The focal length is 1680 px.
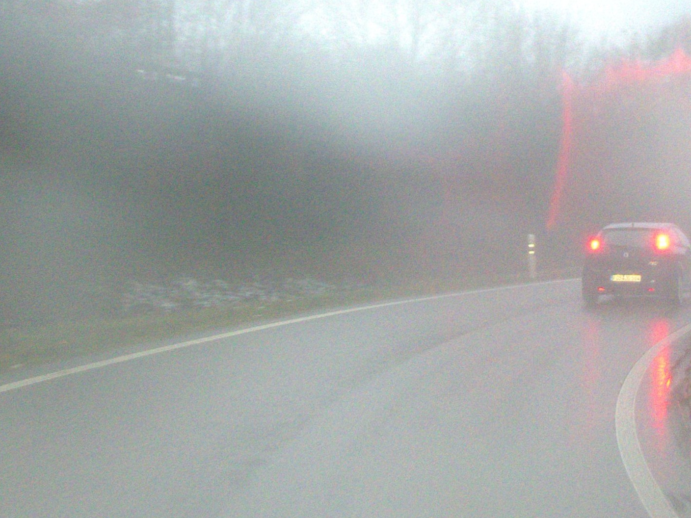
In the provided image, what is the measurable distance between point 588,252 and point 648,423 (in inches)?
600

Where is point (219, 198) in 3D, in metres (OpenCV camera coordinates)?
(-2.73, -1.31, 36.32)

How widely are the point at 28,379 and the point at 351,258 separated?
2904cm

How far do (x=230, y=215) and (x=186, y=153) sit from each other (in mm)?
4151

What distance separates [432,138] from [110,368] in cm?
3595

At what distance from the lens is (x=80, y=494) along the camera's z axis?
8359 millimetres

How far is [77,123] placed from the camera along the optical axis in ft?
106

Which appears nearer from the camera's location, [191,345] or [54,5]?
[191,345]

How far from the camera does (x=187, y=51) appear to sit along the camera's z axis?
124ft

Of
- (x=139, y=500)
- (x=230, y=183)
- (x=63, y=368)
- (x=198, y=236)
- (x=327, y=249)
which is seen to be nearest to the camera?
(x=139, y=500)

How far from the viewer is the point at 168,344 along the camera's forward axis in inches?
721

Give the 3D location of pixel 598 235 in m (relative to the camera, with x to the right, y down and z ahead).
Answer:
(4.23, -0.40, 28.23)

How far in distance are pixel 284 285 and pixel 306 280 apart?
1.87m

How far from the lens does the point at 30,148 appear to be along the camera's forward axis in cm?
2845

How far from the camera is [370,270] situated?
42.9 metres

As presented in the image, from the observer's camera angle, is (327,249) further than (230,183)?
Yes

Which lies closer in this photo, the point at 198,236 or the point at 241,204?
the point at 198,236

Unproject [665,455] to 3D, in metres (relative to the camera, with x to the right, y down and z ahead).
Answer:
(2.18, 1.33, 11.53)

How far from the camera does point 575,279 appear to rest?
2826 cm

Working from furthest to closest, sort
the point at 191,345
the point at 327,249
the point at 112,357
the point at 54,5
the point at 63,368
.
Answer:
1. the point at 327,249
2. the point at 54,5
3. the point at 191,345
4. the point at 112,357
5. the point at 63,368

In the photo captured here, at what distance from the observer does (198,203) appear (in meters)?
36.0

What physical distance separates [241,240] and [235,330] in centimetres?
1811

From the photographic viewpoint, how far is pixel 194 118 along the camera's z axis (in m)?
35.4
